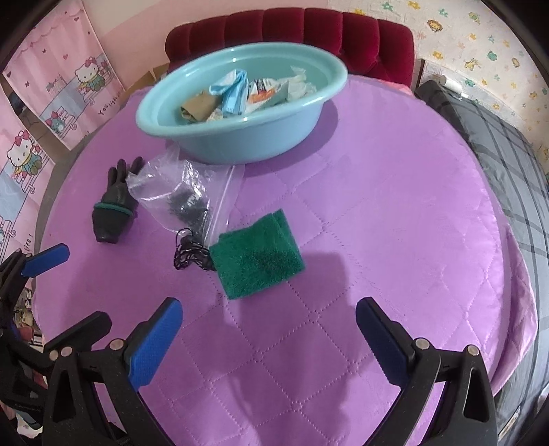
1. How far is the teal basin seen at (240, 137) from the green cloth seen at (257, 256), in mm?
around 111 mm
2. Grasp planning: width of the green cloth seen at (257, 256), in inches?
around 3.0 in
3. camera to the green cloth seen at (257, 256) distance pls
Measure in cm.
around 18.7 cm
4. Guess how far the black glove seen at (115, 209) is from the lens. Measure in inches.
around 8.1 in
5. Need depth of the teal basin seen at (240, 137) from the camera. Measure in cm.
around 18.0 cm
